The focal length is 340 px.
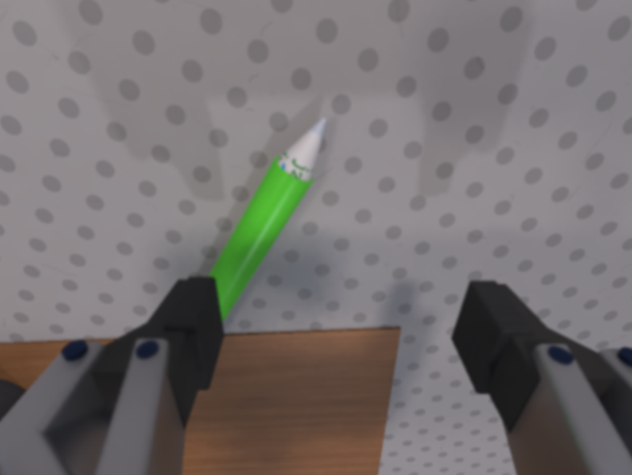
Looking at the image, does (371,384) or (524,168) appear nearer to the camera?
(524,168)

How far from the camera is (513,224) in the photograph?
0.136 metres

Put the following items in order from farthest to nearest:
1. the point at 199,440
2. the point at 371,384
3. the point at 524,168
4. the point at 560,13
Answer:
1. the point at 199,440
2. the point at 371,384
3. the point at 524,168
4. the point at 560,13

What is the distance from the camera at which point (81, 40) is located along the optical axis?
95 mm

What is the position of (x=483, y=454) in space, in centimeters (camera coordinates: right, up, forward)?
(11.1, -14.4, 22.9)

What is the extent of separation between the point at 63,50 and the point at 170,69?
0.101 ft

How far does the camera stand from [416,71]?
10.5 centimetres

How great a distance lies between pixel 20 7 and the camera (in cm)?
9.0

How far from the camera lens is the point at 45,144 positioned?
0.361 feet

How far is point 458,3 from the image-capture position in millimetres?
96

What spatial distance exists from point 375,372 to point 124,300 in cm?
12.7

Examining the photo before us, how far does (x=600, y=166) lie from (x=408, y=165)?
0.231 ft

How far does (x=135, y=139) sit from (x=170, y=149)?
0.012 metres

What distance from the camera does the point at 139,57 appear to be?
9.8cm

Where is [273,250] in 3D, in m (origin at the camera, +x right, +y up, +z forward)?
(-0.017, -0.005, 0.137)

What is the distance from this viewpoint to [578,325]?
0.168 meters

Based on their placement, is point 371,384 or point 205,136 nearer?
point 205,136
